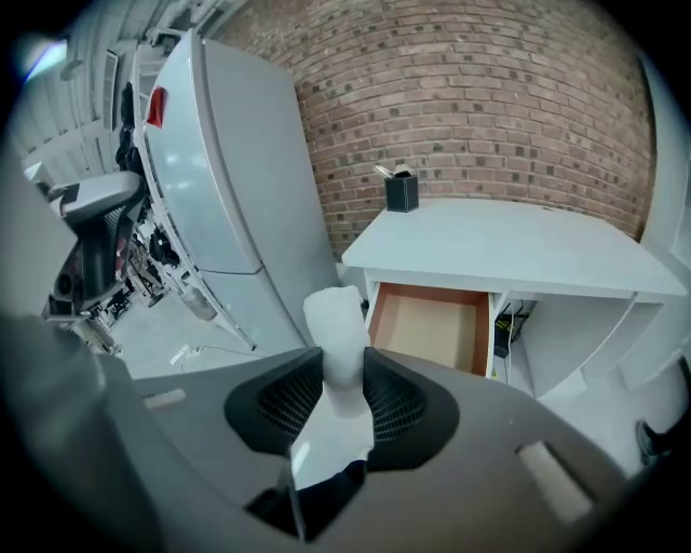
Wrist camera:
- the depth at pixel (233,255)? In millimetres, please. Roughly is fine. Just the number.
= 461
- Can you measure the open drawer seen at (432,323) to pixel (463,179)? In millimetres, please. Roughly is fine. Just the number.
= 629
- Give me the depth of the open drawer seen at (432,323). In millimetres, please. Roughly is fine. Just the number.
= 401
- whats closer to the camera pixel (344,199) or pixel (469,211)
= pixel (469,211)
